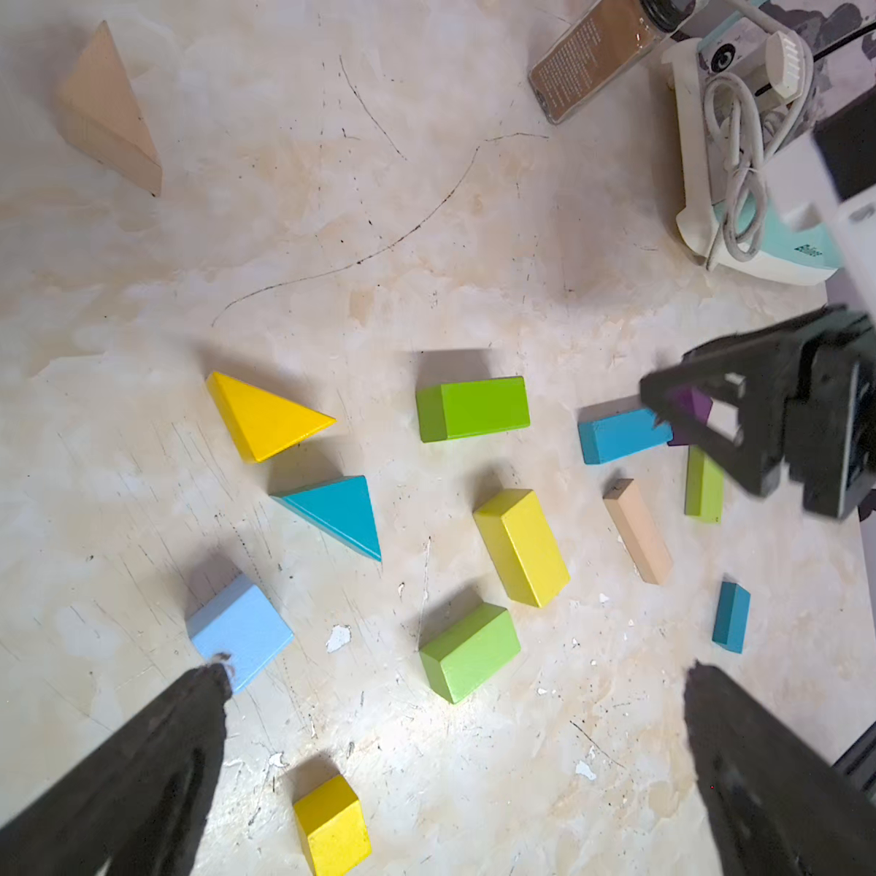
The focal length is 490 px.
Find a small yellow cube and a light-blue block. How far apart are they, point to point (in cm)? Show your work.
Small yellow cube: at (326, 810), depth ≈ 22.3 cm
Light-blue block: at (336, 506), depth ≈ 22.7 cm
Offset in the image plane ≈ 13.0 cm
Depth offset = 22.7 - 22.3 = 0.4 cm
Total distance = sqrt(offset in the image plane^2 + depth offset^2) = sqrt(13.0^2 + 0.4^2) = 13.0 cm
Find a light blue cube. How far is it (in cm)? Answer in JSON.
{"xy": [730, 622], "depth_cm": 41.7}
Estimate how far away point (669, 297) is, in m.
0.437
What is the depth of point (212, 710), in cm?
9.4
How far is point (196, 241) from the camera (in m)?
0.234
